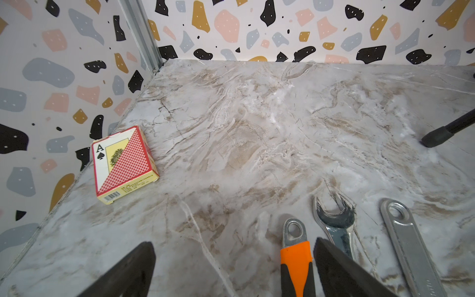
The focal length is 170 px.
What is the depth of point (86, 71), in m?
0.285
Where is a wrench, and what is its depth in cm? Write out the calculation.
Position in the image: (337, 224)
Opposite edges: (326, 233), (355, 211)
Apparent span = √((355 - 326)² + (233 - 211)²) = 36 px
True span ≈ 3.9 cm
Distance from the camera = focal length × true span / apparent span = 170 × 3.9 / 36 = 18.4 cm
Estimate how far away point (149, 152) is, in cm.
22.4
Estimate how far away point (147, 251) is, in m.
0.088
